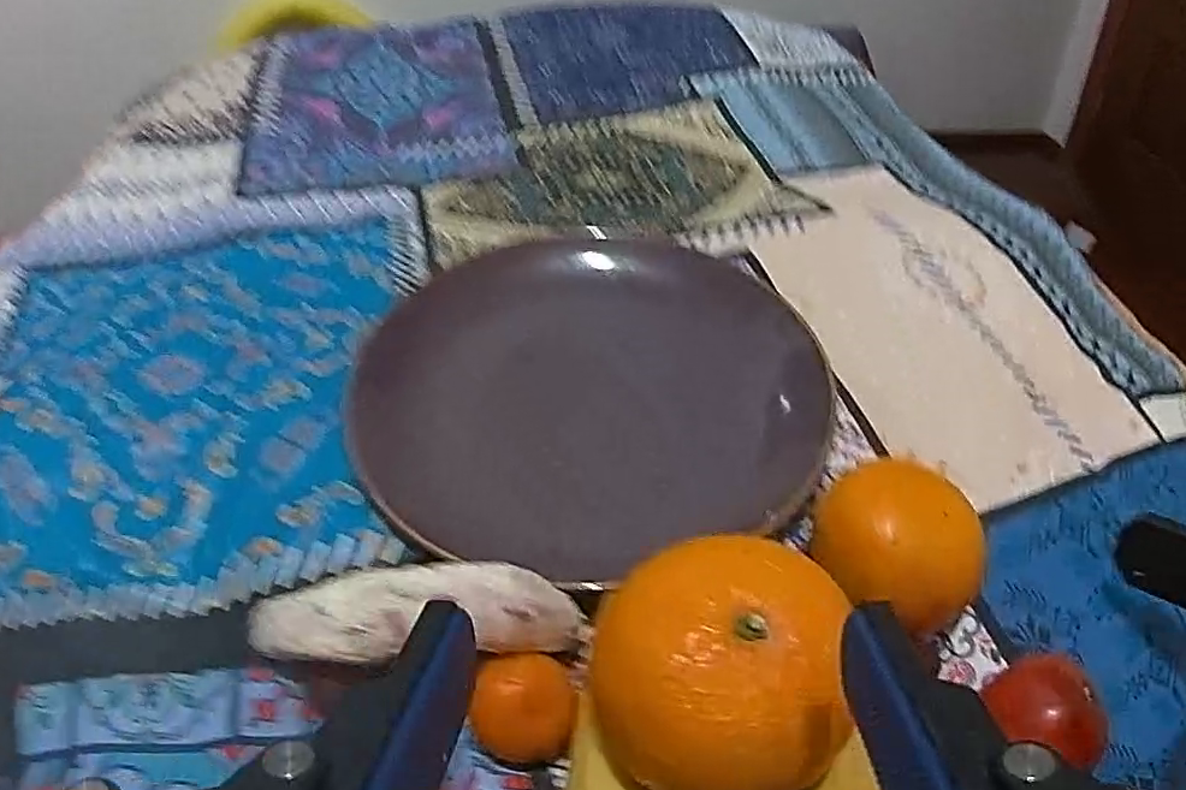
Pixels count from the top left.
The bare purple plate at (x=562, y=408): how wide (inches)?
roughly 7.7 inches

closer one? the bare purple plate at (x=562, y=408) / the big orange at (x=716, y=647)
Should be the big orange.

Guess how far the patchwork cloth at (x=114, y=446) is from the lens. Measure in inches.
10.0 inches or so.

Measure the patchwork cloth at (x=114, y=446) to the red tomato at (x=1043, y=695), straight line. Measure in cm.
36.2 centimetres

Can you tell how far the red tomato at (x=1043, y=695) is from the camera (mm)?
190 millimetres, roughly.

